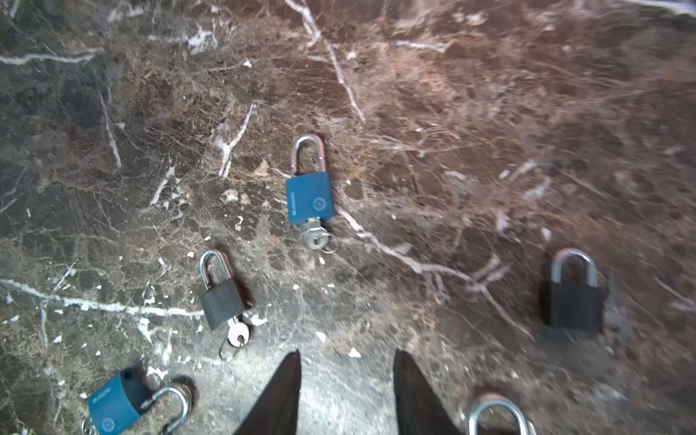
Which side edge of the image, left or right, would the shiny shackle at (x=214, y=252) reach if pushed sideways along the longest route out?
right
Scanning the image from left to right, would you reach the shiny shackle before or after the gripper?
before
